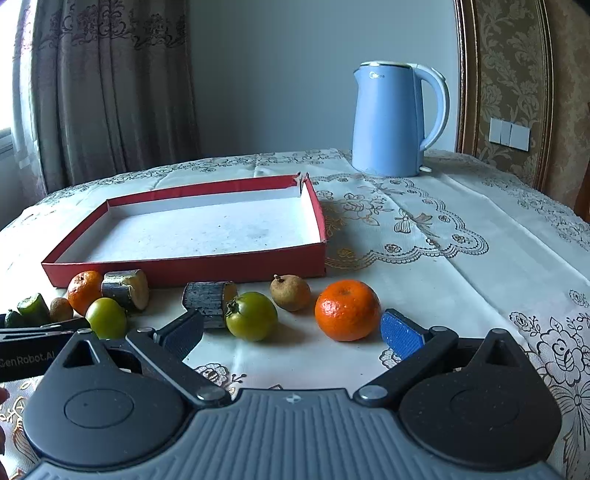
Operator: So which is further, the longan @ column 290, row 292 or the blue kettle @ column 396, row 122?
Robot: the blue kettle
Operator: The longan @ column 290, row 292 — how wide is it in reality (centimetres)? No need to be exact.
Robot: 3 cm
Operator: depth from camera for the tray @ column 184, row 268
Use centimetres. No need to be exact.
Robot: 22 cm
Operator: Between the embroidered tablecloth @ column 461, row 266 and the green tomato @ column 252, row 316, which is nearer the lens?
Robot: the green tomato
